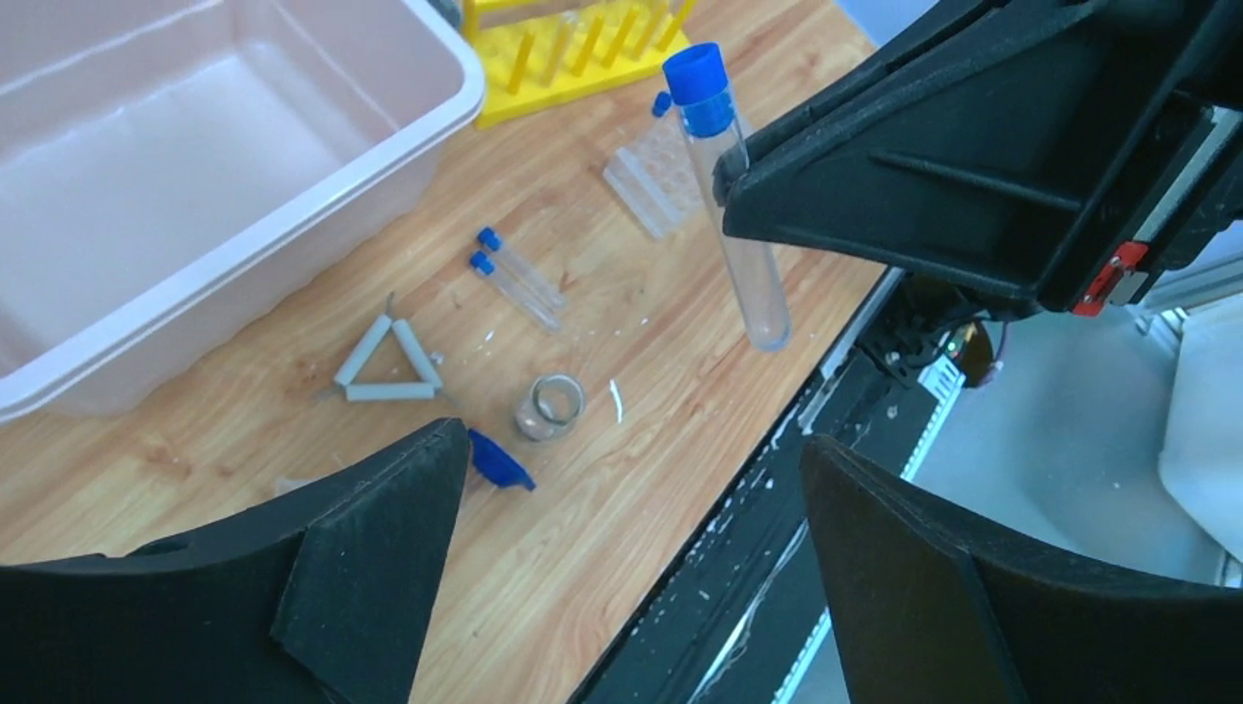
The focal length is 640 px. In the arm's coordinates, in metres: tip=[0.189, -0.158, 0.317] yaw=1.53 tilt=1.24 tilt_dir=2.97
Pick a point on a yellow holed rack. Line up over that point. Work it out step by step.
Yellow holed rack: at (559, 57)
Going straight down, the gripper lands at: (472, 531)
Gap right in the picture ≈ 0.022 m
Gap up in the picture ≈ 0.358 m
Picture right, in the arm's axes = (cos(yaw), sin(yaw)) = (cos(1.53), sin(1.53)) = (0.041, 0.999)
Picture up, in the arm's axes = (-sin(yaw), cos(yaw)) = (-0.999, 0.041)
Move = gap right · picture right + gap up · picture up = 0.022 · (0.041, 0.999) + 0.358 · (-0.999, 0.041) = (-0.357, 0.037) m
Target = tip + move = (0.189, -0.158) + (-0.357, 0.037) = (-0.168, -0.121) m
Distance to move = √((-0.357)² + 0.037²) = 0.359 m
Already lined up (within 0.02 m)? 0.359 ≥ 0.02, so no
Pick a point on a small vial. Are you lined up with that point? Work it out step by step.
Small vial: at (554, 402)
Going straight down, the gripper lands at: (472, 531)
Gap right in the picture ≈ 0.034 m
Gap up in the picture ≈ 0.073 m
Picture right, in the arm's axes = (cos(yaw), sin(yaw)) = (cos(1.53), sin(1.53)) = (0.041, 0.999)
Picture up, in the arm's axes = (-sin(yaw), cos(yaw)) = (-0.999, 0.041)
Move = gap right · picture right + gap up · picture up = 0.034 · (0.041, 0.999) + 0.073 · (-0.999, 0.041) = (-0.072, 0.037) m
Target = tip + move = (0.189, -0.158) + (-0.072, 0.037) = (0.117, -0.121) m
Distance to move = √((-0.072)² + 0.037²) = 0.081 m
Lined up (within 0.02 m)? 0.081 ≥ 0.02, so no
